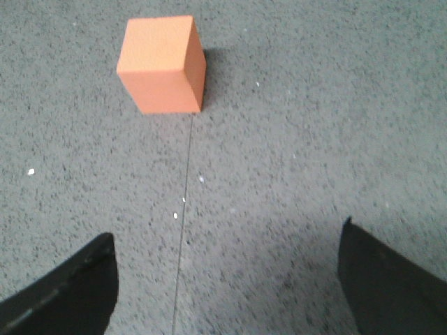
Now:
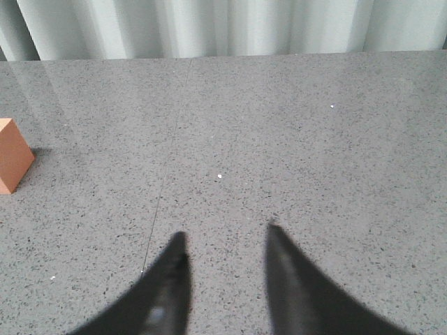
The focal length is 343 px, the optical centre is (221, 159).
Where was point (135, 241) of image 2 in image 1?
[173, 168]
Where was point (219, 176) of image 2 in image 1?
[259, 85]
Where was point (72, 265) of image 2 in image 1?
[112, 195]
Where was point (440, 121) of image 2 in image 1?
out of view
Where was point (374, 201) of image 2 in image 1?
[446, 110]
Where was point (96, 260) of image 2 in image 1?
[136, 190]
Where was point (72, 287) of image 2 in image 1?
[117, 218]
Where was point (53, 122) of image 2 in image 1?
[61, 22]
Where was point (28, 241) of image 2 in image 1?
[65, 170]
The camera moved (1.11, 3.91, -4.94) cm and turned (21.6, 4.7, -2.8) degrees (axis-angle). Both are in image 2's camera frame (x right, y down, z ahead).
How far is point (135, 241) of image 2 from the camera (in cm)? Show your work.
Same point in image 1: (173, 168)
Lens distortion: small
Without the rotation = (173, 168) rotated by (-21.6, -4.7, 2.8) degrees = (134, 303)
Parallax in y = 303 - 241 = 62 px
Pixels from centre = 303 - 159 = 144 px
Depth = (focal length × move down - pixels from centre × move ahead) / parallax = (343 × 3.91 - 144 × (-4.94)) / 62 = (1341.13 - (-711.36)) / 62 = 2052.49 / 62 = 33.1 cm
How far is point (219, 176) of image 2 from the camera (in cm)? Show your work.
Same point in image 1: (259, 85)
Lens distortion: small
Without the rotation = (259, 85) rotated by (-21.6, -4.7, 2.8) degrees = (231, 217)
Parallax in y = 217 - 176 = 41 px
Pixels from centre = 217 - 159 = 58 px
Depth = (focal length × move down - pixels from centre × move ahead) / parallax = (343 × 3.91 - 58 × (-4.94)) / 41 = (1341.13 - (-286.52)) / 41 = 1627.65 / 41 = 39.7 cm
